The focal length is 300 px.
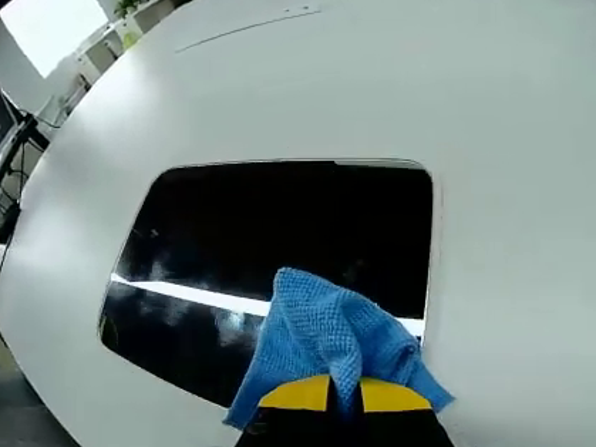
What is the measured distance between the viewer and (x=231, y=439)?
128mm

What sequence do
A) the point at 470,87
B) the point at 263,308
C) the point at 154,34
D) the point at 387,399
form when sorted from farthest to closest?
the point at 154,34 → the point at 470,87 → the point at 263,308 → the point at 387,399

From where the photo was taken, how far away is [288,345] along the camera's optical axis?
0.12 metres

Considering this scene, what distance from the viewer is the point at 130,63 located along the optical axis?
2.064ft

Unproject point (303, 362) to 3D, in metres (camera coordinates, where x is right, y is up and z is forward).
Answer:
(0.002, -0.057, 0.114)

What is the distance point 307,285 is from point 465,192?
0.356 feet

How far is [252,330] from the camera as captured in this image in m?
0.15

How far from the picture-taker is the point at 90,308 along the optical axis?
0.21 m

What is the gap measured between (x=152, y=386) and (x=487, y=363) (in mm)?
196

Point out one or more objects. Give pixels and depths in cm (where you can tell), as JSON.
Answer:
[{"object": "blue cleaning cloth", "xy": [332, 333], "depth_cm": 10.6}, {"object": "dark mirror", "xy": [269, 254]}]

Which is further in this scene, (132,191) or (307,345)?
(132,191)

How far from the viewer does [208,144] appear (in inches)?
10.19

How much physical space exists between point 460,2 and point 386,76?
0.26 meters

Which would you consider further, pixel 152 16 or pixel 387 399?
pixel 152 16

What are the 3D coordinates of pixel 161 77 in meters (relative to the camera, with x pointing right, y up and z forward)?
(-0.235, 0.248, 0.427)

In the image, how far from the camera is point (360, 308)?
0.376ft

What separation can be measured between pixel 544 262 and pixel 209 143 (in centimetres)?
27.0

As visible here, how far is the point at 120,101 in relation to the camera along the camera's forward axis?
17.92 inches
